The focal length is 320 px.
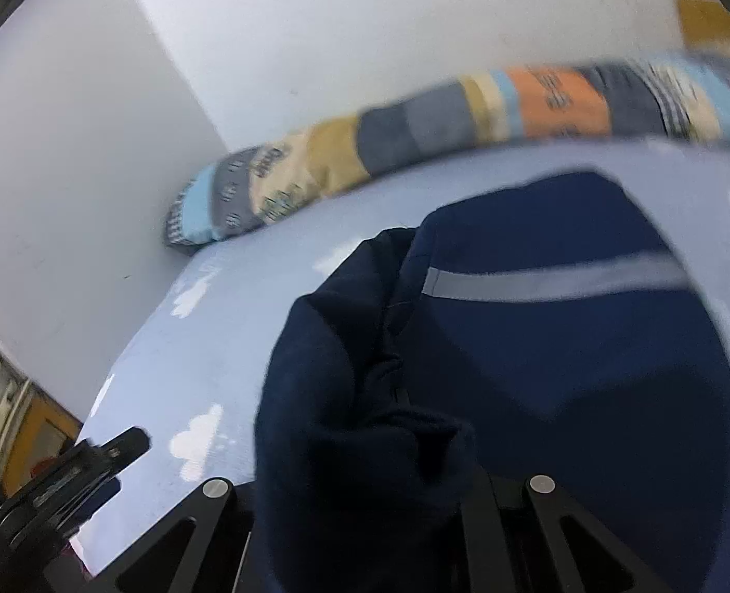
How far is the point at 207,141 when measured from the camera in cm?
97.3

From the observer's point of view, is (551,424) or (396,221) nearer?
(551,424)

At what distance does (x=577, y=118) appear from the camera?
0.390 metres

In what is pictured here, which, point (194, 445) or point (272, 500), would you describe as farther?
point (194, 445)

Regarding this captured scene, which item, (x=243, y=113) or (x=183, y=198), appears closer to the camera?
(x=183, y=198)

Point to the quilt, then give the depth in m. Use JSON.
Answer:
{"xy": [417, 130], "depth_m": 0.493}

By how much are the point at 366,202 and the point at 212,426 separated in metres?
0.405

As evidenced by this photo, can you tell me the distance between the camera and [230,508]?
5.8cm

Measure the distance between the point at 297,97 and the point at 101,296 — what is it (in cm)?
85.8

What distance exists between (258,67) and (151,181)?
0.528m

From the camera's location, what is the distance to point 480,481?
67 mm

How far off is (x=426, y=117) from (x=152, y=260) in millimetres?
738

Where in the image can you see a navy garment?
(546, 364)

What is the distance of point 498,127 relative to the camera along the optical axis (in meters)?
0.458

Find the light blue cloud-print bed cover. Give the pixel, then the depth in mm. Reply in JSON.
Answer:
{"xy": [198, 352], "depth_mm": 397}

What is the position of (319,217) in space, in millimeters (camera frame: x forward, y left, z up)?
(560, 82, 143)

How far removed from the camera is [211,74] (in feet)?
2.815

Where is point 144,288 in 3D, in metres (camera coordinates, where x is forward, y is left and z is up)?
(0.672, 0.560, 0.027)

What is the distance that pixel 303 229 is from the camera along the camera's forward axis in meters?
0.546

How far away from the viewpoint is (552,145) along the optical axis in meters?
0.423
